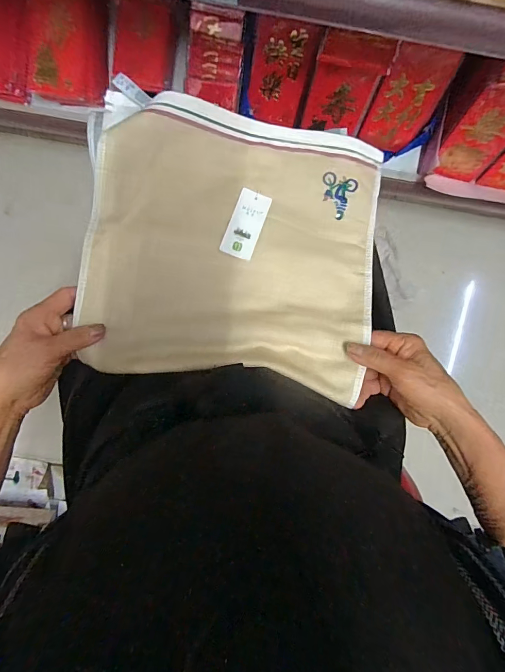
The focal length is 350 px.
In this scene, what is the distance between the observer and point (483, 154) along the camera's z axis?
597 millimetres

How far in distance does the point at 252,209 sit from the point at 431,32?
26.8 cm

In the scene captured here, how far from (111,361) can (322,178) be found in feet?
0.973

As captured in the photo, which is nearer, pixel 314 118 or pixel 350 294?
pixel 350 294

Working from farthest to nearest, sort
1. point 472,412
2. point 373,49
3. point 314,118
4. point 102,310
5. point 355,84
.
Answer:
point 314,118 → point 355,84 → point 373,49 → point 102,310 → point 472,412

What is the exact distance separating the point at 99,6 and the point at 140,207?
490 mm

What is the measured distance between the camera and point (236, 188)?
37.4cm

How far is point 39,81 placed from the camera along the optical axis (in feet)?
1.963

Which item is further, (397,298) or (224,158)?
(397,298)

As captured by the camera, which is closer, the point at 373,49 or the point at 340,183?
the point at 340,183

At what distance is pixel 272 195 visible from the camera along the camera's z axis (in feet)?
1.245

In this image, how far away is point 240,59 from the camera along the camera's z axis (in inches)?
22.92

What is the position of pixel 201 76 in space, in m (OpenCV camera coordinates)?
(-0.085, -0.432, 0.588)

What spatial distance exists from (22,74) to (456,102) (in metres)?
0.710

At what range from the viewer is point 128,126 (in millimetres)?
317

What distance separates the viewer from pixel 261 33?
1.746 feet

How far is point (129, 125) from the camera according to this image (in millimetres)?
317

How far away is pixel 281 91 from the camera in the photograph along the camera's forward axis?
23.00 inches

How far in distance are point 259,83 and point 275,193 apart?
0.328 m

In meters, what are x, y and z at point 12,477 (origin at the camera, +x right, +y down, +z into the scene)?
(-0.623, 0.367, 0.916)

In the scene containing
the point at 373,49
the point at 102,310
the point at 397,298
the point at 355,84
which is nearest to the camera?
the point at 102,310

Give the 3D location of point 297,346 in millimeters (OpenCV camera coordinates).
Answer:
(47, 11, 366)

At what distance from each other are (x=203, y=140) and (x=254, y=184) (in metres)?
0.065
